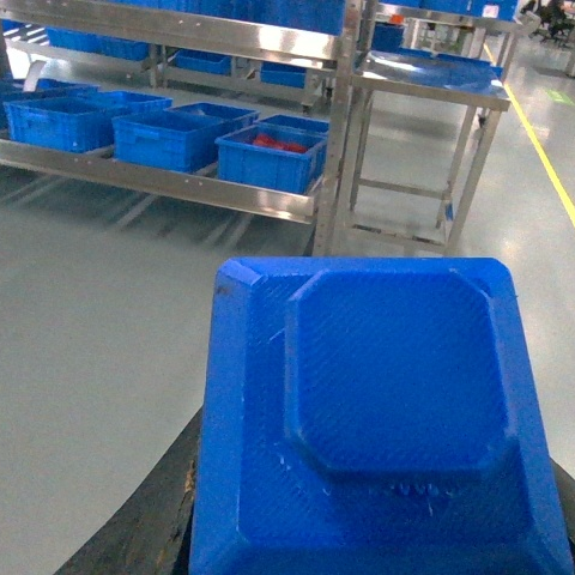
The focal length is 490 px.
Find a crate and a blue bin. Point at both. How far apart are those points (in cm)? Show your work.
Crate: pixel (252, 164), depth ≈ 179.5 cm
Blue bin: pixel (374, 440), depth ≈ 6.0 cm
Difference in the image plane ≈ 56.4 cm
Depth difference = 179.5 − 6.0 = 173.5 cm
Total distance = √(difference in the image plane² + depth difference²) = √(56.4² + 173.5²) = 182.4 cm
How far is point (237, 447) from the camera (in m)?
0.062
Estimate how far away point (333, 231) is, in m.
2.057
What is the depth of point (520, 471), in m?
0.063
